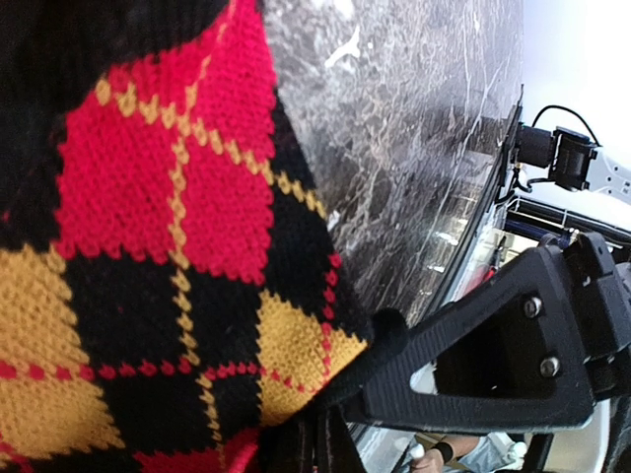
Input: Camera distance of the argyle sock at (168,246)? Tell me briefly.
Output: 49mm from the camera.
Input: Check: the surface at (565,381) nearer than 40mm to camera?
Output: Nope.
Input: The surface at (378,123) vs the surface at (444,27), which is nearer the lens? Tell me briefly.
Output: It looks like the surface at (378,123) is nearer.
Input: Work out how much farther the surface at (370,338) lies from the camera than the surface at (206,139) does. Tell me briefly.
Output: About 37mm further away.
